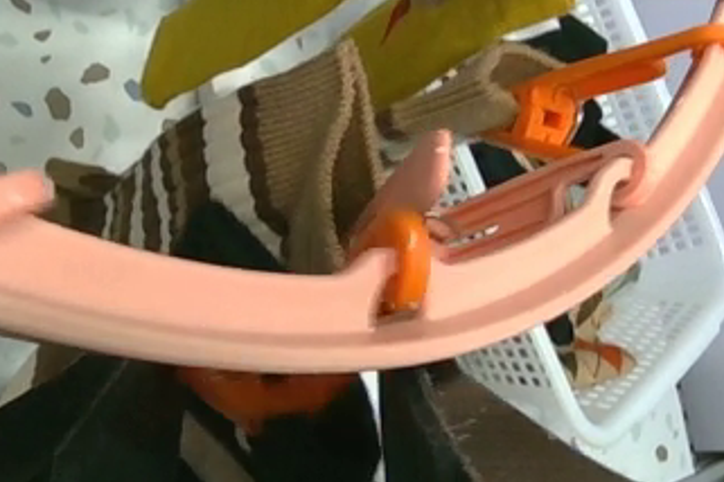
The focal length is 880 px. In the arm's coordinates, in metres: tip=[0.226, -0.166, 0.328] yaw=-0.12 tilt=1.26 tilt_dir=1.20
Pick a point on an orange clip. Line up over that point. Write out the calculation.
Orange clip: pixel (262, 393)
Where the gripper would land: (279, 320)
Gap right in the image ≈ -0.002 m
Gap up in the image ≈ -0.012 m
Image right, in the arm's axes = (cos(yaw), sin(yaw)) = (cos(-0.12), sin(-0.12)) = (0.993, -0.120)
Image up, in the arm's axes = (-sin(yaw), cos(yaw)) = (0.120, 0.993)
Move = gap right · image right + gap up · image up = -0.002 · (0.993, -0.120) + (-0.012) · (0.120, 0.993) = (-0.003, -0.012) m
Target = tip + move = (0.226, -0.166) + (-0.003, -0.012) = (0.223, -0.178) m
Length of the move = √((-0.003)² + (-0.012)²) = 0.012 m
Lined up to begin with (within 0.02 m)? 0.012 < 0.02, so yes
